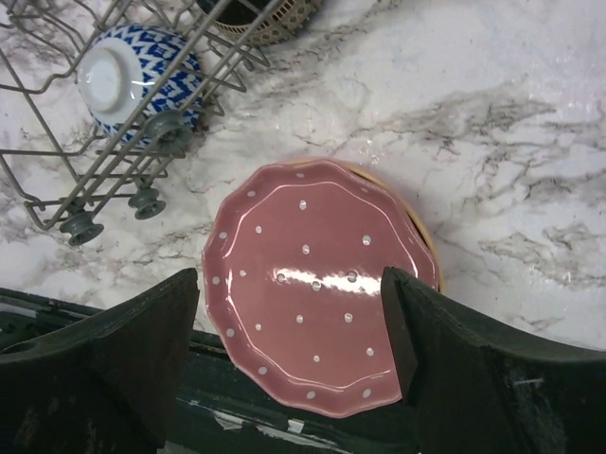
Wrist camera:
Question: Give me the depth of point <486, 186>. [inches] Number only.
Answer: 10.2

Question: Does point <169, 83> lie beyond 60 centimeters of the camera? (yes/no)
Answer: No

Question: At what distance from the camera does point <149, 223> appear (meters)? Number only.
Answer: 0.395

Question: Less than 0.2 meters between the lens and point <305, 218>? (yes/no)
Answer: No

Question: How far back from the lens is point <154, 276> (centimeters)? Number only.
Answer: 40.6

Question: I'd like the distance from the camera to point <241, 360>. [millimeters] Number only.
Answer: 318

